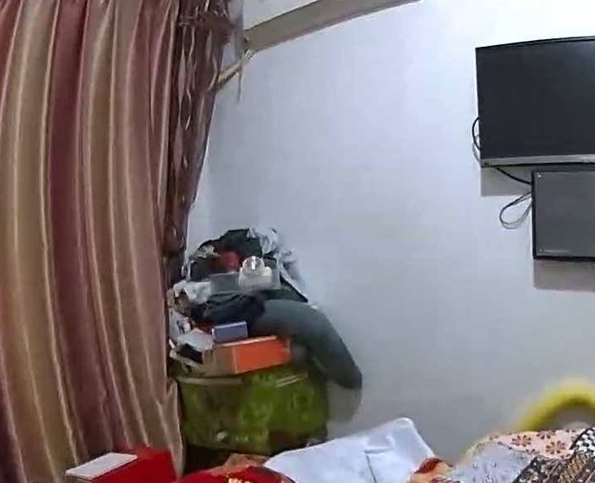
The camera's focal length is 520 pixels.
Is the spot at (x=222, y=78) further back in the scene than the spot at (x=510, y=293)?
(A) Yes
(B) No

A

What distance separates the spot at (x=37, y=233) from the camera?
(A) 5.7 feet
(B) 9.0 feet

A

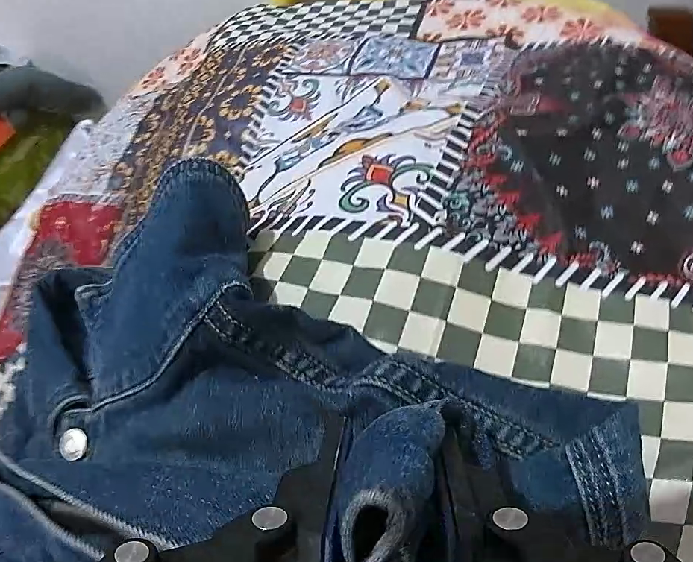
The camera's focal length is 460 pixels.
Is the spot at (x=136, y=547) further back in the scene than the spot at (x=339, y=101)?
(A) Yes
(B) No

B

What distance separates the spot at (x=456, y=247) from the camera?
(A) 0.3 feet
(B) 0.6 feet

B

